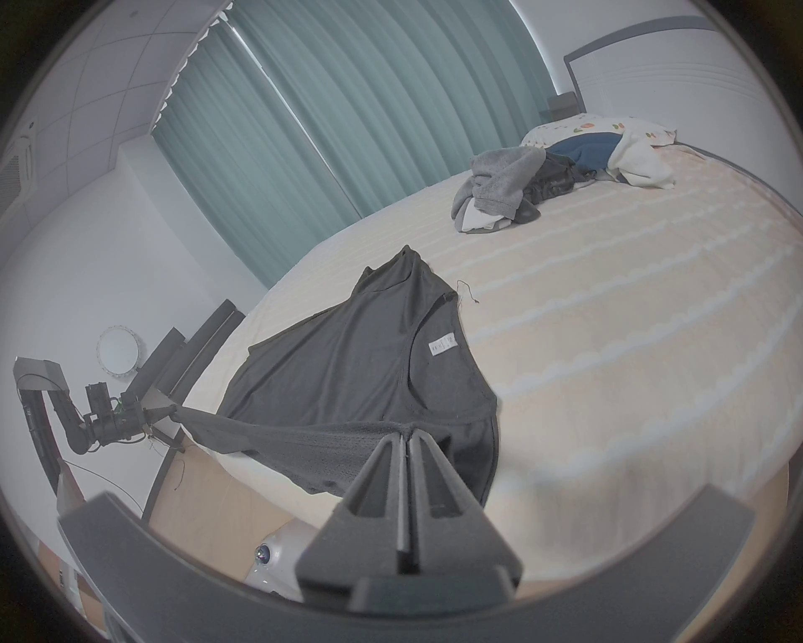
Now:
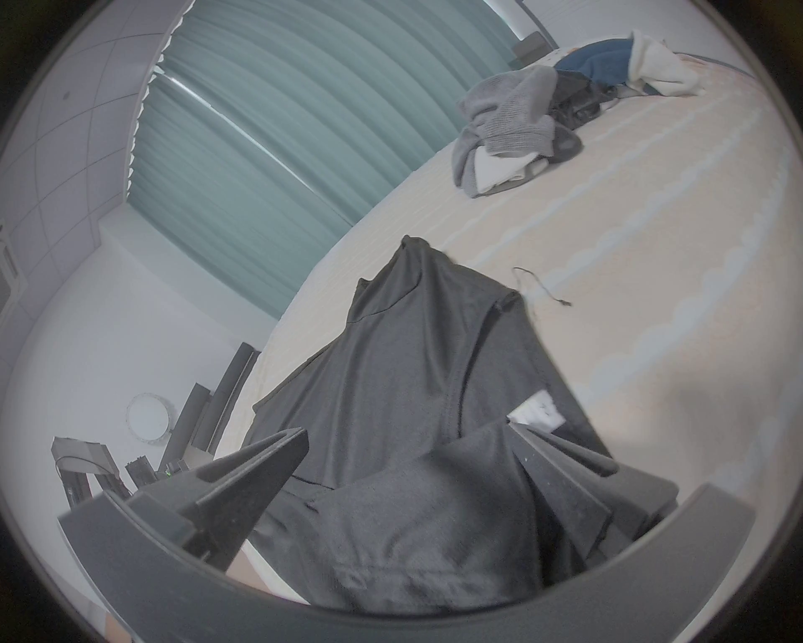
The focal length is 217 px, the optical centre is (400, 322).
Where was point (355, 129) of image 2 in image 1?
[387, 133]
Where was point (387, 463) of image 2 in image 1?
[369, 365]
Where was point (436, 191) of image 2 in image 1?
[437, 216]
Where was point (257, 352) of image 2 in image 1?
[239, 311]
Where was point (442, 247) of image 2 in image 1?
[428, 260]
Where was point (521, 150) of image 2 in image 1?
[493, 212]
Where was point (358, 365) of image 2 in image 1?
[357, 319]
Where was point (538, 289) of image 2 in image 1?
[467, 293]
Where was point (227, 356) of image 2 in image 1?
[208, 309]
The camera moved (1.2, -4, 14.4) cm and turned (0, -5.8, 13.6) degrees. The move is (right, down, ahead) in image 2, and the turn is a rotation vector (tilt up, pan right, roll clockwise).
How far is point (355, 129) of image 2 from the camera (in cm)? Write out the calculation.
Same point in image 1: (387, 133)
Lens distortion: too large to triangulate
Depth by eye ≈ 106.4 cm
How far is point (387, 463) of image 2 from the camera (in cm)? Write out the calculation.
Same point in image 1: (369, 365)
Lens distortion: too large to triangulate
Depth by eye ≈ 14.1 cm
